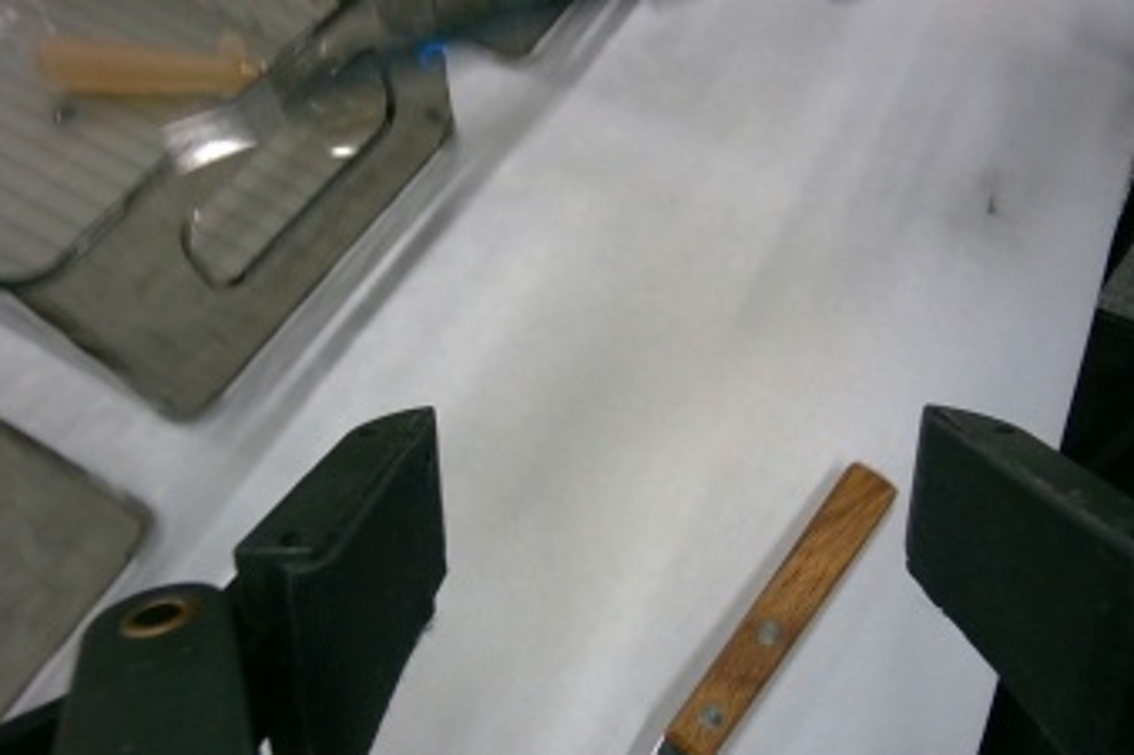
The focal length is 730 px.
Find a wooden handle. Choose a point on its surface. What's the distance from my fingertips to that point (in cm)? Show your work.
Where the fingertips would meet: pixel (682, 451), depth ≈ 11.4 cm
Wooden handle: pixel (860, 498), depth ≈ 21.4 cm
Ahead = object depth − fingertip depth = 21.4 − 11.4 = 10.0 cm
Right of the fingertips ≈ 6.1 cm
Down from the fingertips ≈ 2.0 cm
Straight-line distance = √(ahead² + right² + down²) = √(10.0² + 6.1² + 2.0²) = 11.9 cm
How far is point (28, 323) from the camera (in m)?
0.213
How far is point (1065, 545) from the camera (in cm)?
7.4
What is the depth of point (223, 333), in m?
0.216
